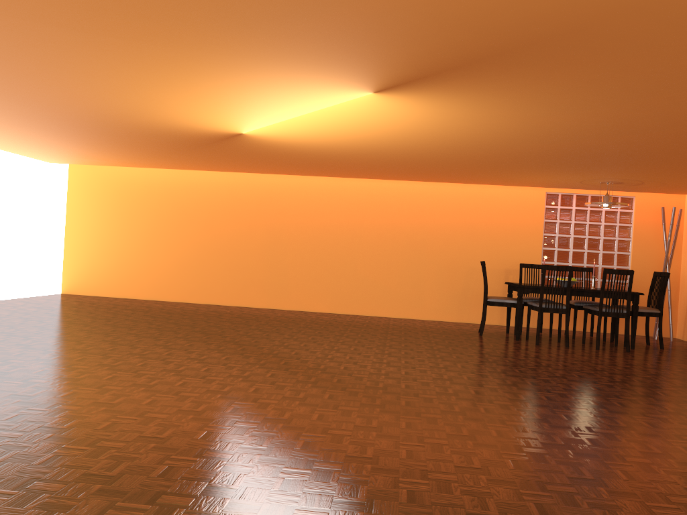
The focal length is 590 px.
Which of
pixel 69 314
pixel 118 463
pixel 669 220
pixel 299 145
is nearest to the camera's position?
pixel 118 463

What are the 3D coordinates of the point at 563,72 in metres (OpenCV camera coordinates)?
(1.05, -0.88, 2.83)

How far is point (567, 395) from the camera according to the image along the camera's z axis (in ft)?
12.1

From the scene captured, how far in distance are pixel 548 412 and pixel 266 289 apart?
509 centimetres

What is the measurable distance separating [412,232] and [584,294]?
232 centimetres

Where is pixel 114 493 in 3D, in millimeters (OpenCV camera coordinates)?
(-712, 735, 1849)

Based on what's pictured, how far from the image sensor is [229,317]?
6.59m

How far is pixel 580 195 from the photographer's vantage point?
7440mm

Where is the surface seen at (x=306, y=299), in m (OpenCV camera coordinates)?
(-0.49, 0.55, 7.77)

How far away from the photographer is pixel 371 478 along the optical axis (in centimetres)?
211

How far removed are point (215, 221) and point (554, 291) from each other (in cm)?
435

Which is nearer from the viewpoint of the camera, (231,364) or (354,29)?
(354,29)

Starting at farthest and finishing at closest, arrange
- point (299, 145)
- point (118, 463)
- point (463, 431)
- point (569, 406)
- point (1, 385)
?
1. point (299, 145)
2. point (569, 406)
3. point (1, 385)
4. point (463, 431)
5. point (118, 463)

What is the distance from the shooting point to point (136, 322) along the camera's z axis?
5747 mm

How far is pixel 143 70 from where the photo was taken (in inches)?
127

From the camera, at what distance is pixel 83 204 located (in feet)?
26.5

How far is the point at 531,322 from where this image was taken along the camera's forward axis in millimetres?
7486

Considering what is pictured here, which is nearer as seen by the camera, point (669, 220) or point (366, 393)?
point (366, 393)

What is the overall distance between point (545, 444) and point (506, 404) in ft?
2.31

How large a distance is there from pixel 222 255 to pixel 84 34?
5274mm

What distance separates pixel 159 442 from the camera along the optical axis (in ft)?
7.69

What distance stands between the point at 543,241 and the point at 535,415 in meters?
4.72

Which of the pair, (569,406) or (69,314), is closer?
(569,406)
